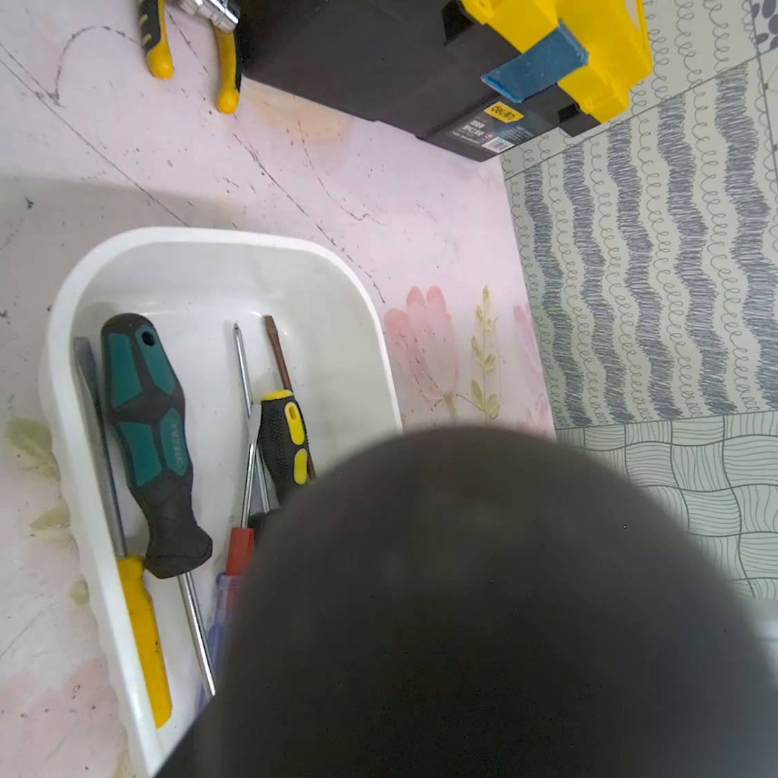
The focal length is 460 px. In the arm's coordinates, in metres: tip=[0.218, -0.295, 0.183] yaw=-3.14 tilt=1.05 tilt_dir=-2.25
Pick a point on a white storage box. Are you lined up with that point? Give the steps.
White storage box: pixel (196, 239)
Where the gripper would land if it went straight down: (98, 599)
Error right in the image ~ -0.007 m (as if seen from straight overhead; perspective puts the point's pixel right of the landing spot)
Error up in the image ~ 0.133 m
Image right, in the arm's axes = (cos(yaw), sin(yaw)) = (cos(-3.14), sin(-3.14)) = (-1.000, -0.002)
Image up, in the arm's axes = (-sin(yaw), cos(yaw)) = (0.002, -1.000)
Move = error right * image right + error up * image up = -0.007 * (-1.000, -0.002) + 0.133 * (0.002, -1.000) = (0.007, -0.133) m
Target = tip + move = (0.218, -0.295) + (0.007, -0.133) = (0.225, -0.428) m
Distance to move = sqrt(0.007**2 + (-0.133)**2) = 0.133 m
Lined up (within 0.02 m)? 0.133 >= 0.02, so no
